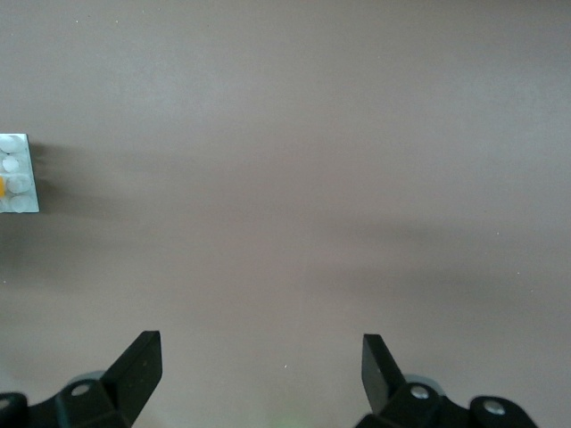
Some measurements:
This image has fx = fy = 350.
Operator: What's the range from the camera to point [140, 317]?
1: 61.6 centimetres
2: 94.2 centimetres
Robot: 1: 61.6 centimetres
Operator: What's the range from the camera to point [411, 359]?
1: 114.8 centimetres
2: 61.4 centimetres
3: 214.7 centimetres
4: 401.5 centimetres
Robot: 2: 61.4 centimetres
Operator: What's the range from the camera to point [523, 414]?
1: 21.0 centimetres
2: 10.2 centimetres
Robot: 2: 10.2 centimetres
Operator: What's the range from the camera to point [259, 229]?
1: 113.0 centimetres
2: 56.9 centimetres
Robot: 2: 56.9 centimetres
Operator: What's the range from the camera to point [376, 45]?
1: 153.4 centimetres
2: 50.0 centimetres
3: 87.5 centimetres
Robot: 2: 50.0 centimetres
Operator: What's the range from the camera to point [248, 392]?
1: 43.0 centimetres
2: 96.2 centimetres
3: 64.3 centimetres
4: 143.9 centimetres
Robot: 3: 64.3 centimetres
